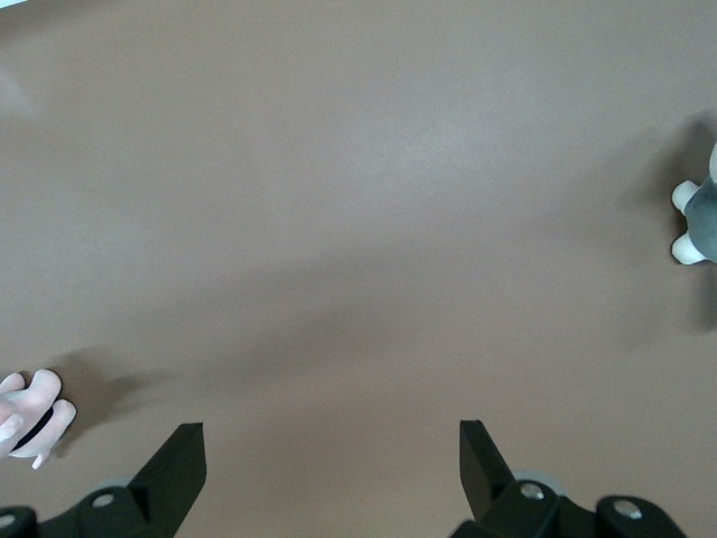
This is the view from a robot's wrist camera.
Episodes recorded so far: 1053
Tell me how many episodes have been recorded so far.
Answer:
1053 episodes
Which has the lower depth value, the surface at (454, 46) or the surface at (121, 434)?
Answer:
the surface at (454, 46)
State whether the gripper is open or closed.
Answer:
It is open
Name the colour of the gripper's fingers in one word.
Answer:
Black
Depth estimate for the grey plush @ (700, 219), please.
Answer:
53.5 cm
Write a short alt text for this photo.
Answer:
Two soft toys peek in from opposite sides of a plain beige-grey surface, with a robot gripper at the bottom edge.
